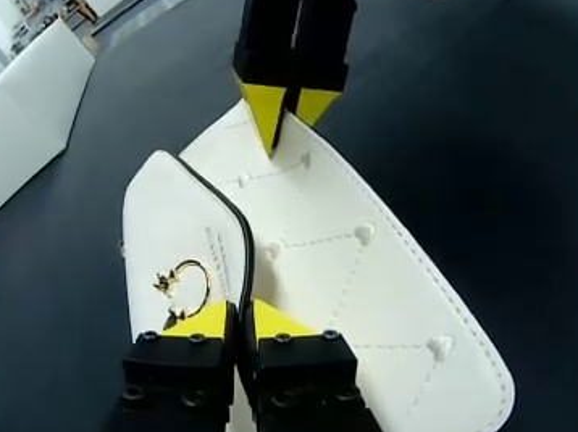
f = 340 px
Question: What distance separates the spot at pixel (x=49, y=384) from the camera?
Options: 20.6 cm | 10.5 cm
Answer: 20.6 cm

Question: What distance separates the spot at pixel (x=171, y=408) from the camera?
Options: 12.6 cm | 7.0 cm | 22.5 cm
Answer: 7.0 cm

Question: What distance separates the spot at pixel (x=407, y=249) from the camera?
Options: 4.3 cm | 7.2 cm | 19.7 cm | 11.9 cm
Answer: 11.9 cm

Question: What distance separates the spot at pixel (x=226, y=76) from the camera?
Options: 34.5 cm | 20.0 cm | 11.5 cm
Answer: 34.5 cm

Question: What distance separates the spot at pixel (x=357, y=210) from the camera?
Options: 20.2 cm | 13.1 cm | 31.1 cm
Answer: 13.1 cm

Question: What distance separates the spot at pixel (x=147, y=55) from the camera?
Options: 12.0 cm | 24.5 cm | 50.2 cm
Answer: 50.2 cm

